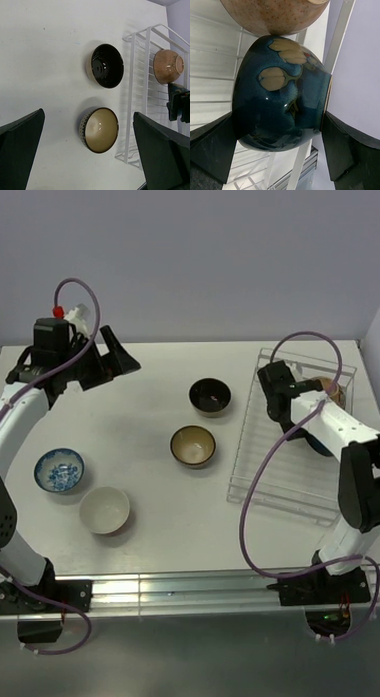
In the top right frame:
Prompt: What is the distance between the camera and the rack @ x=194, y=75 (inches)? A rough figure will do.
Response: About 7 inches from the camera.

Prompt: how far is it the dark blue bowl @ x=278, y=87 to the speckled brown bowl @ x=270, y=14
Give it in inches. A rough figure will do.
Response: My estimate is 3 inches.

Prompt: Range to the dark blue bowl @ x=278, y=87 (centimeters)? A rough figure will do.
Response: 11 centimeters.

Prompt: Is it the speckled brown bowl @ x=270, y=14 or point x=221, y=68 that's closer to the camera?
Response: the speckled brown bowl @ x=270, y=14

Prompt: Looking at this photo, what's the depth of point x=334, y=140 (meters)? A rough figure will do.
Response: I'd say 0.11 meters.

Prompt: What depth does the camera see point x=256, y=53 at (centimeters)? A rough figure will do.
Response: Roughly 12 centimeters.

